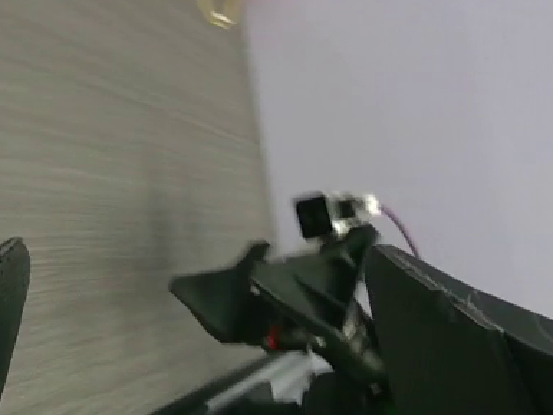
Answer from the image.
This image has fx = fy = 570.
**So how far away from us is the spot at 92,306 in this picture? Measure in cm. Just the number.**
41.3

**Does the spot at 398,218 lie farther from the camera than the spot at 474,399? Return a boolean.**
True

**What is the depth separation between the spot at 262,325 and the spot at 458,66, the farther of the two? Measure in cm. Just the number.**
36.5

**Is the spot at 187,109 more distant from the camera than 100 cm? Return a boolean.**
False

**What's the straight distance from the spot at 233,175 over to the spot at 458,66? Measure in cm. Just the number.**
36.8

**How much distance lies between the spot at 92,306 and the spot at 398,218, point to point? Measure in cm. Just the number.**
53.6

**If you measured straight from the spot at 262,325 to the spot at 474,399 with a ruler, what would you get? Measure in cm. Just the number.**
37.4

